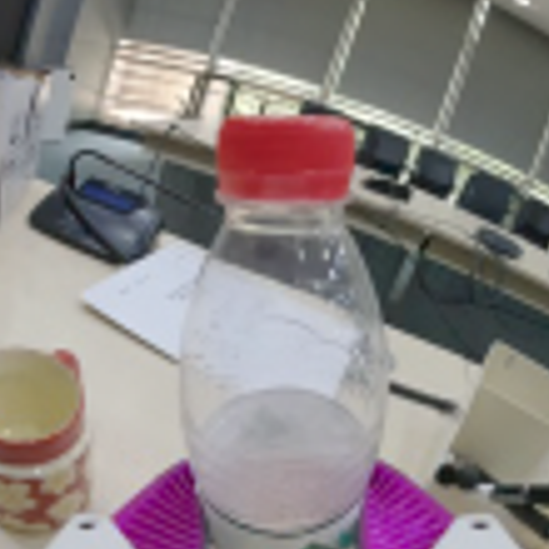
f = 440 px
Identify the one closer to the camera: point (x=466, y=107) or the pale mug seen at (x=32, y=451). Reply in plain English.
The pale mug seen at (x=32, y=451), it seems.
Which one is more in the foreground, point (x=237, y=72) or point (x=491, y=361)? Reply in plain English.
Point (x=491, y=361), by the look of it.
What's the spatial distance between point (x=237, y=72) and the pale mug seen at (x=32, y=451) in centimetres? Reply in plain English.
That's roughly 504cm.
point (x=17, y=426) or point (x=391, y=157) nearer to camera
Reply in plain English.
The nearer one is point (x=17, y=426).
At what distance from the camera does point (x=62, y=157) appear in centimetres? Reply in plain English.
That's 356cm.
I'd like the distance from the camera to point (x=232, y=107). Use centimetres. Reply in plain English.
Around 465cm.
